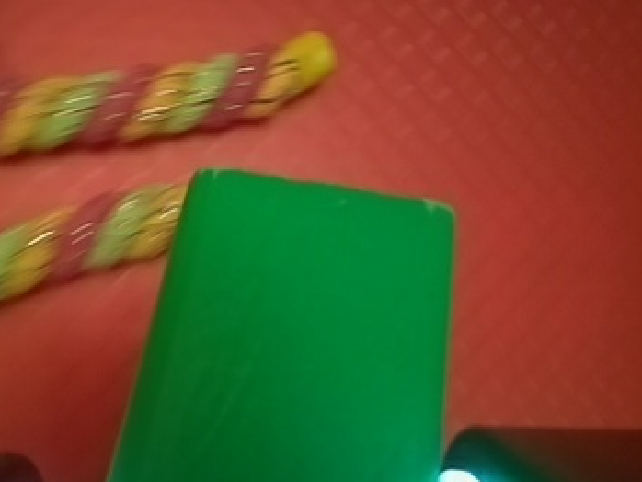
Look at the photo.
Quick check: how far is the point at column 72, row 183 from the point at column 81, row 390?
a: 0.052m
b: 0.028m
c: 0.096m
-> a
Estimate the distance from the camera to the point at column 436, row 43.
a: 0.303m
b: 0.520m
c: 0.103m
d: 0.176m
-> d
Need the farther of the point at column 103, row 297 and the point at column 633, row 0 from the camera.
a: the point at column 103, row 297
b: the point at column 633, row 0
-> b
